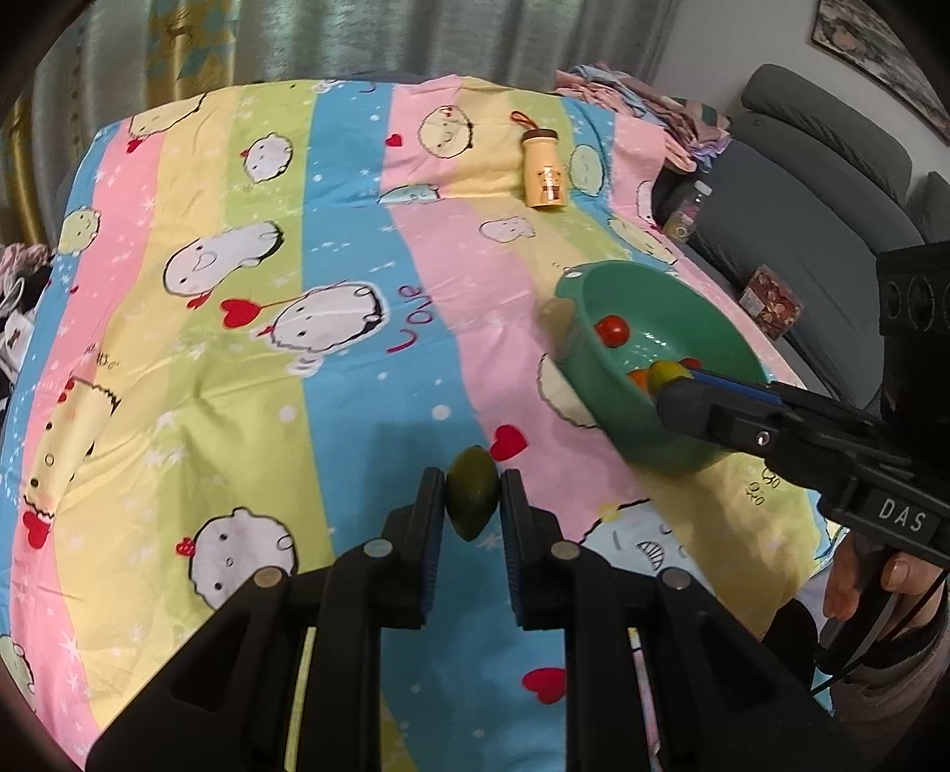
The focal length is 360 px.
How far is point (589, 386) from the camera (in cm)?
24.6
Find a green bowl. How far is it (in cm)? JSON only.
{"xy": [611, 410], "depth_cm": 23.1}
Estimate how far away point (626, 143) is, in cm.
57.5
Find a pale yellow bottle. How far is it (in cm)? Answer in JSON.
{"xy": [544, 171], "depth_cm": 50.1}
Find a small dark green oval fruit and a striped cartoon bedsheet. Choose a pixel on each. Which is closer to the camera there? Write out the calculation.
Small dark green oval fruit: pixel (471, 499), depth ≈ 10.9 cm
Striped cartoon bedsheet: pixel (237, 367), depth ≈ 23.0 cm
Comparison: 10.9 < 23.0
Answer: small dark green oval fruit
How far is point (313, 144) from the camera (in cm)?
40.4
